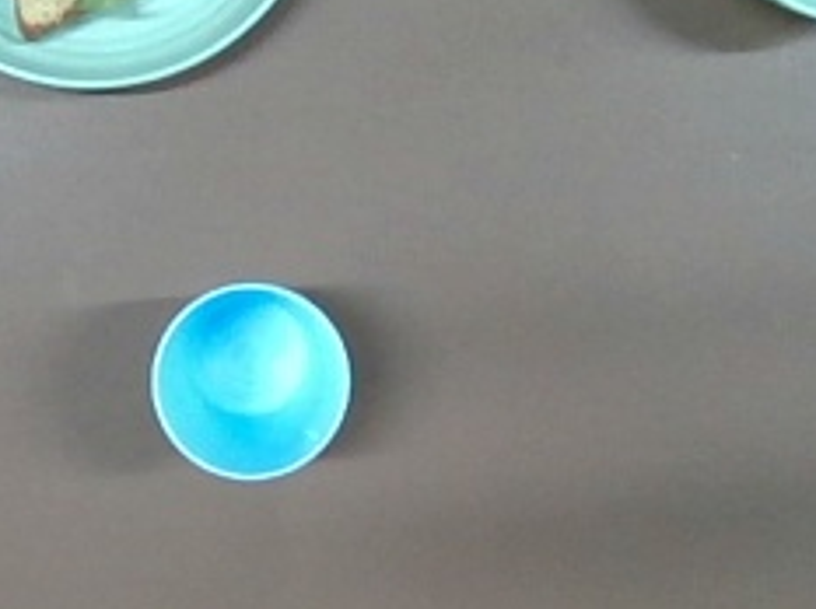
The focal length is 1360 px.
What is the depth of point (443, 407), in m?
0.615
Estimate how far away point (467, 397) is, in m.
0.614
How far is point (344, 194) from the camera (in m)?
0.595
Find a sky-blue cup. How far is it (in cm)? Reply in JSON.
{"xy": [253, 369], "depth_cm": 60.3}
